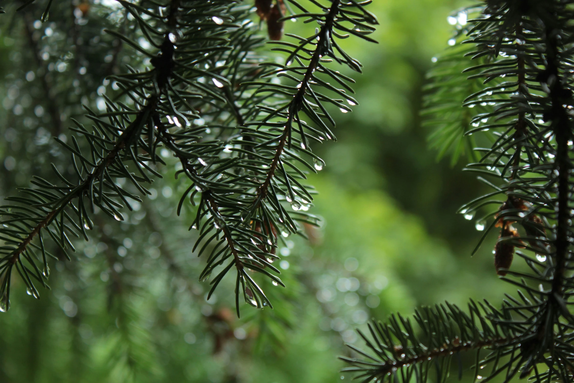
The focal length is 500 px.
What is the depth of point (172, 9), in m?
0.169
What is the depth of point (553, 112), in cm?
15.7
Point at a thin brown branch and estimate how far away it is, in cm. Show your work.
Position in the image: (441, 352)
Edges: (343, 359), (517, 337)
Size in pixels = sqrt((517 - 343)**2 + (359 - 337)**2) = 175 px
Physical size ~ 6.8 cm
Depth = focal length * physical size / size in pixels = 500 * 6.8 / 175 = 19.4 cm
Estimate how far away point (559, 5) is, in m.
0.148
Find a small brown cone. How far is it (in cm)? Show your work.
Position in the image: (504, 250)
Edges: (500, 275), (509, 223)
Size in pixels = sqrt((509 - 500)**2 + (275 - 223)**2) = 53 px
Physical size ~ 1.9 cm
Depth = focal length * physical size / size in pixels = 500 * 1.9 / 53 = 17.9 cm
